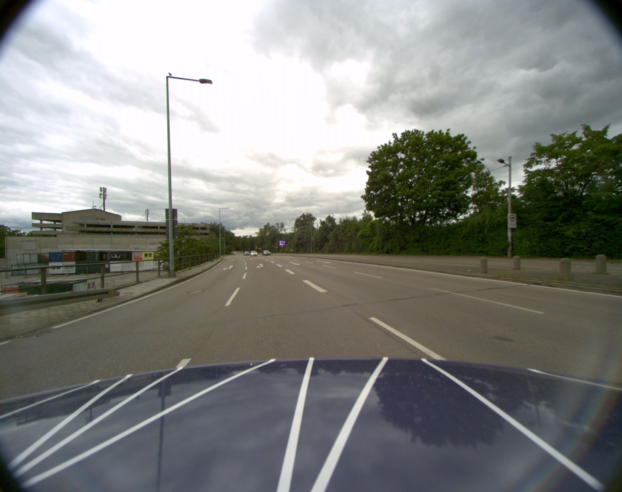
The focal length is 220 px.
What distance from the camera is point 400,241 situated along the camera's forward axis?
1243 inches

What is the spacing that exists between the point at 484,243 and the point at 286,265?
19.1 m

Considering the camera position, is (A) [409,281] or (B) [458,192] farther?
(B) [458,192]

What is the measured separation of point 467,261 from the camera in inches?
721

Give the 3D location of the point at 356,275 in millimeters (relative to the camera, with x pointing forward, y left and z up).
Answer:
(12494, -2536, -1524)

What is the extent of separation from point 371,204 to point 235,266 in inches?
760

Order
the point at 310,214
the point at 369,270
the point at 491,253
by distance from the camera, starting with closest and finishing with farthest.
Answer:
the point at 369,270
the point at 491,253
the point at 310,214

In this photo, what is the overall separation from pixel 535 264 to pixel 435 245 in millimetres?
11184

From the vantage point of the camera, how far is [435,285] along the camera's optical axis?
855 cm

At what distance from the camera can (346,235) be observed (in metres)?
44.5

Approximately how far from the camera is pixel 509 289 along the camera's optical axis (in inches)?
291

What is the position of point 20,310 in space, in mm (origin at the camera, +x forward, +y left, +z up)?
(4752, 6333, -1347)

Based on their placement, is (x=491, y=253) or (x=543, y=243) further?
(x=491, y=253)

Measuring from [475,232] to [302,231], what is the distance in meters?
49.5

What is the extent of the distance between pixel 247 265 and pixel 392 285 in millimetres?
18246

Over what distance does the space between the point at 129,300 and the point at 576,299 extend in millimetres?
13703

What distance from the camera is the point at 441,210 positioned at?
29.4 metres

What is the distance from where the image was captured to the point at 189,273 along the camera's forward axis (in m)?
15.5

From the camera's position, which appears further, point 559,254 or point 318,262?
point 318,262

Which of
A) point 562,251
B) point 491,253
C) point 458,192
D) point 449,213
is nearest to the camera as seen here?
point 562,251

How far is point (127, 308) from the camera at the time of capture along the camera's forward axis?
267 inches

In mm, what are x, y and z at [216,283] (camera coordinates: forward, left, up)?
(11411, 5028, -1836)

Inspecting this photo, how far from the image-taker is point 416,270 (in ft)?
42.6
